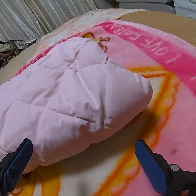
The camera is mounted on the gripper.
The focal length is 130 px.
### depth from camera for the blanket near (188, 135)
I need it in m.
I'd say 0.123 m.

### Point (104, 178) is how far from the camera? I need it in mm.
Maybe 136 mm.

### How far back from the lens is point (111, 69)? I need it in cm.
Estimated at 14.0 cm.

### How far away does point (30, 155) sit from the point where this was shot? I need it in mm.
Close to 96 mm.

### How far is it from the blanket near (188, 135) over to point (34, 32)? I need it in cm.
Around 273.8 cm.

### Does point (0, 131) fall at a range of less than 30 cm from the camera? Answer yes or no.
Yes

